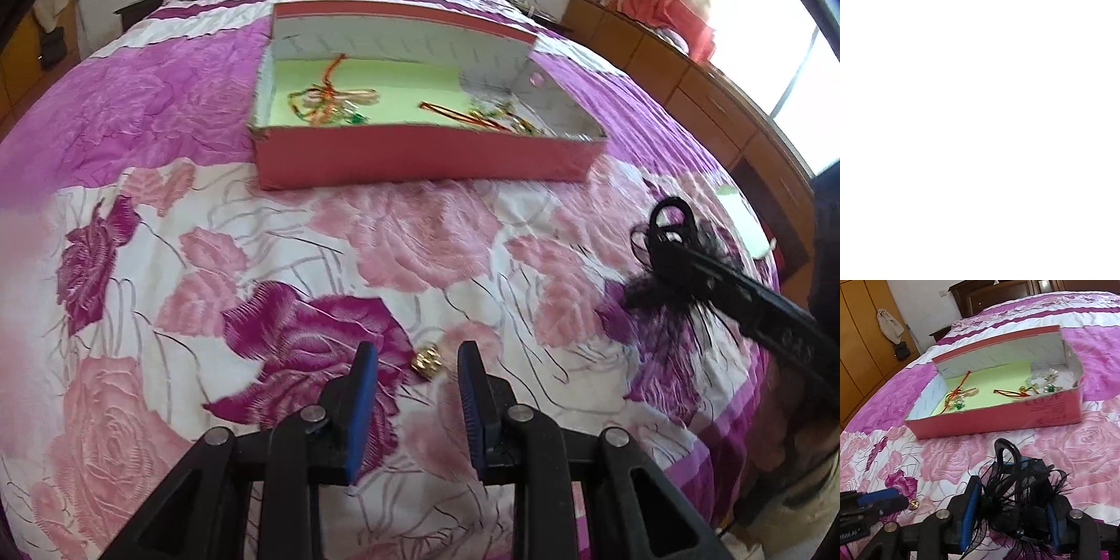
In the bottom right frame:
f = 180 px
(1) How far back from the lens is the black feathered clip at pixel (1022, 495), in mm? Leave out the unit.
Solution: 91
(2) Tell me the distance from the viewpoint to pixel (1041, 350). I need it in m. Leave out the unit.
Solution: 0.301
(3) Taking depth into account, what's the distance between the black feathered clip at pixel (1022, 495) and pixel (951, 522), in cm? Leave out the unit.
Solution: 4.2
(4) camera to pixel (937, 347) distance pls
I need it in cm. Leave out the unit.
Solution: 93.4
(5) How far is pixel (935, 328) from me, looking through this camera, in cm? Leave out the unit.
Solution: 218.5
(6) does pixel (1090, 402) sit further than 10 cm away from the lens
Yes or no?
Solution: Yes
